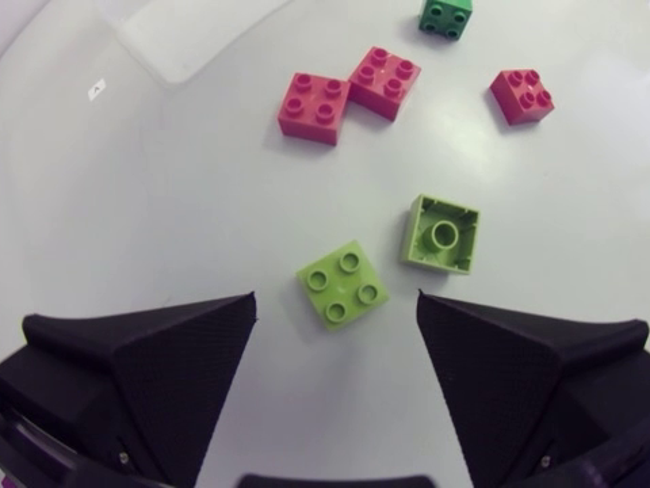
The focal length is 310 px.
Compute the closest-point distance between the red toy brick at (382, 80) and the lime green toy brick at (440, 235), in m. 0.046 m
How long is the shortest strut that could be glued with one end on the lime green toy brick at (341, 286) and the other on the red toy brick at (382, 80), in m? 0.070 m
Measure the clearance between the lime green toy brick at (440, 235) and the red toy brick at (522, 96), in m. 0.073 m
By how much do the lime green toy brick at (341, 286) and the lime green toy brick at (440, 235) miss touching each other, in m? 0.013 m
